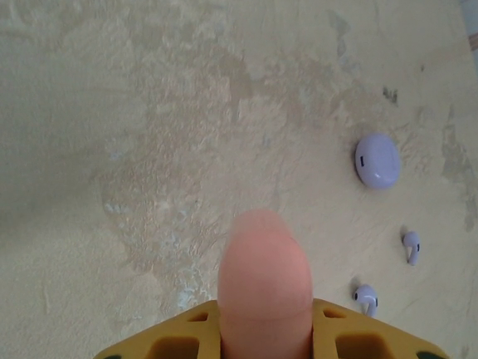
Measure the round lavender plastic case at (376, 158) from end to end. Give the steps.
Actual size: about 4.8 cm
Edge pixels: (375, 133), (379, 188)
Size in the image = sqrt((379 - 375)^2 + (188 - 133)^2) = 55 px
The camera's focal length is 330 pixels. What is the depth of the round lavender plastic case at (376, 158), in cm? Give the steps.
Depth = focal length * actual size / size in the image = 330 * 4.8 / 55 = 28.8 cm
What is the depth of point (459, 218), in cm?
42.1
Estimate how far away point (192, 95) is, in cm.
18.8
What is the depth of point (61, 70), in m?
0.146
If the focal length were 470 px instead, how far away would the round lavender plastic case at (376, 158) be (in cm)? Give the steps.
Depth = focal length * actual size / size in the image = 470 * 4.8 / 55 = 41.0 cm
